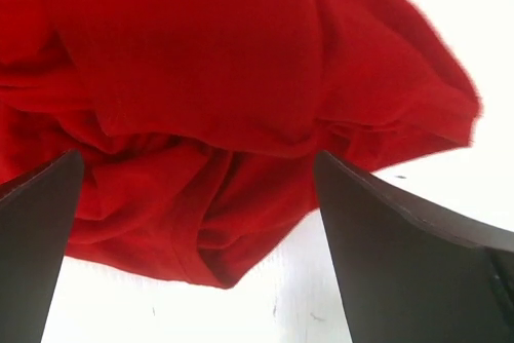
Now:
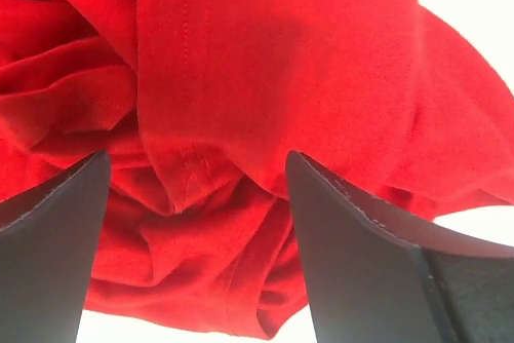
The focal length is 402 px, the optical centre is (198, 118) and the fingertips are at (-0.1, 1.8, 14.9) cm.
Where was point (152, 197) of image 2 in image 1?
[97, 138]
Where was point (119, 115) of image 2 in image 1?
[41, 38]
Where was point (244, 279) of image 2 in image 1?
[185, 218]
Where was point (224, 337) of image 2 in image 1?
[186, 288]
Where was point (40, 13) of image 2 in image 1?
out of view
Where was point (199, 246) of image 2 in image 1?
[142, 182]
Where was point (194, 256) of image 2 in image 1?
[138, 191]
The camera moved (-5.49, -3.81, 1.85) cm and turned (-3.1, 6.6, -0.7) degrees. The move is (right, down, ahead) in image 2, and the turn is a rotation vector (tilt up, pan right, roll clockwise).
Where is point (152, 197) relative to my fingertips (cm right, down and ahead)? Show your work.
In image 1: (97, 138)
Lens distortion: small
Corrected for the turn = (97, 138) rotated by (3.1, -6.6, 0.7) degrees = (46, 115)
Parallax in x = 46 - 152 = -106 px
Pixels from centre = 46 - 198 = -152 px
Depth = (focal length * move right - pixels from centre * move ahead) / parallax = (402 * (-5.49) - (-152) * 1.85) / (-106) = (-2206.98 - (-281.2)) / (-106) = -1925.78 / (-106) = 18.2 cm
Right of the camera = (x - centre x) * depth / focal length = (152 - 198) * 18.2 / 402 = -2.1 cm
Down from the camera = (y - centre y) * depth / focal length = (197 - 118) * 18.2 / 402 = 3.6 cm
Offset = (right, down, depth) - fingertips = (-2.1, 3.6, 18.2) - (-0.1, 1.8, 14.9) = (-2.0, 1.8, 3.3) cm
Is that point where the fingertips would close? no
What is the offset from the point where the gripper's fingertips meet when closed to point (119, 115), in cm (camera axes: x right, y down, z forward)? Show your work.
In image 1: (41, 38)
Lens distortion: small
Corrected for the turn = (41, 38) rotated by (3.1, -6.6, 0.7) degrees = (-16, 8)
Parallax in x = -16 - 119 = -135 px
Pixels from centre = -16 - 198 = -214 px
Depth = (focal length * move right - pixels from centre * move ahead) / parallax = (402 * (-5.49) - (-214) * 1.85) / (-135) = (-2206.98 - (-395.9)) / (-135) = -1811.08 / (-135) = 13.4 cm
Right of the camera = (x - centre x) * depth / focal length = (119 - 198) * 13.4 / 402 = -2.6 cm
Down from the camera = (y - centre y) * depth / focal length = (115 - 118) * 13.4 / 402 = -0.1 cm
Offset = (right, down, depth) - fingertips = (-2.6, -0.1, 13.4) - (-0.1, 1.8, 14.9) = (-2.5, -1.9, -1.5) cm
Is that point where the fingertips would close? no
